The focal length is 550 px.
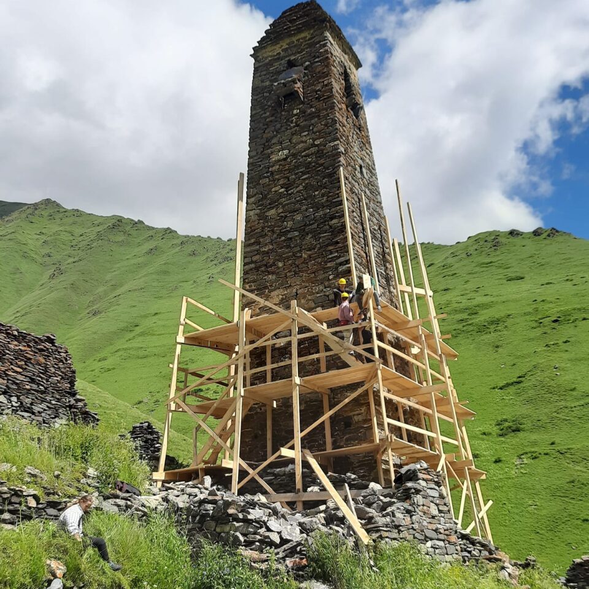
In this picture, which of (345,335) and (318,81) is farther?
(318,81)

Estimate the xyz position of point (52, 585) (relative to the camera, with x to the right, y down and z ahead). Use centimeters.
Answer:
(-273, 328, 614)

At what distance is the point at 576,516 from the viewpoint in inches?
658

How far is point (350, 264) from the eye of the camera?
43.8 ft

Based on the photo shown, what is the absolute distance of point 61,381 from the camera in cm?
1747

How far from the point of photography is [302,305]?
529 inches

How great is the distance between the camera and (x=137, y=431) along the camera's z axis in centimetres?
1958

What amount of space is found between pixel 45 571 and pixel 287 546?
10.2ft

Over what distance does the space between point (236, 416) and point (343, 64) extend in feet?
39.2

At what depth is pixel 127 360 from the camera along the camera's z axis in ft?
151

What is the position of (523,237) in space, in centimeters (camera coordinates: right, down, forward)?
(2414, -598, 5744)

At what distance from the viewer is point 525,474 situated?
19734 millimetres

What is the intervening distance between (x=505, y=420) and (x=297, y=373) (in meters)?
16.2

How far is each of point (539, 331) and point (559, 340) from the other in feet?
6.98

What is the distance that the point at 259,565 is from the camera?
281 inches

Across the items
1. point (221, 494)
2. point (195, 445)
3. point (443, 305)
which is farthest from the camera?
point (443, 305)

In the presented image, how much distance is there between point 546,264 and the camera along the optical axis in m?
47.5

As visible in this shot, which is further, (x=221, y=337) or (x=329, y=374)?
(x=221, y=337)

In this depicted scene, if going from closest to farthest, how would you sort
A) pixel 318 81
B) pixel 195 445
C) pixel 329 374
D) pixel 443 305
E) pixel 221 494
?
pixel 221 494 < pixel 329 374 < pixel 195 445 < pixel 318 81 < pixel 443 305

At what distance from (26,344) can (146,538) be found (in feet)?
37.9

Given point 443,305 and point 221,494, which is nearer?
point 221,494

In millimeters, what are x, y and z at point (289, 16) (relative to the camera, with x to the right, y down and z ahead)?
(-168, -8984, 17609)

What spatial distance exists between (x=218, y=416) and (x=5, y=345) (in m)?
6.92
